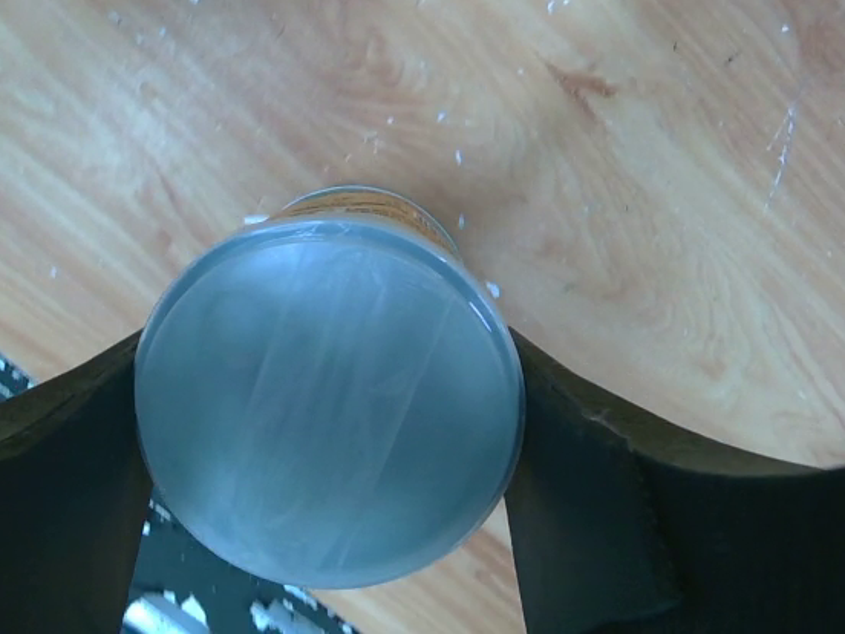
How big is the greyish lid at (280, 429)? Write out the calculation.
Actual span ≈ 7.0 cm
Endpoints: (163, 504), (486, 298)
Span in the image = √((486 - 163)² + (504 - 298)²) = 383 px
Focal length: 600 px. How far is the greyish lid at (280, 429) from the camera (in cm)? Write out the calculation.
Depth = focal length × actual span / span in the image = 600 × 7.0 / 383 = 11.0 cm
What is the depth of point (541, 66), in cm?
18.5
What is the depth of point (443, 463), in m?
0.105
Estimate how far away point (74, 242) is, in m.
0.201
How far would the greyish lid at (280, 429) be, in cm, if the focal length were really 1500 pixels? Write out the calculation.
Depth = focal length × actual span / span in the image = 1500 × 7.0 / 383 = 27.4 cm
